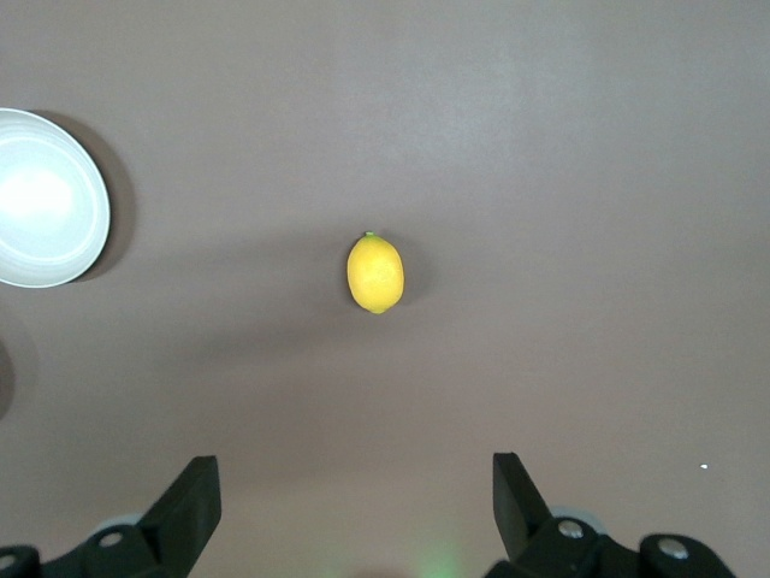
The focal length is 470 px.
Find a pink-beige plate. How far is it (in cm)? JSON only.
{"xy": [42, 199], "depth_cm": 53.8}
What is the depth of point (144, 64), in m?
0.508
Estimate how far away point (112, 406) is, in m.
0.616
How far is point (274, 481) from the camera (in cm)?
64.4
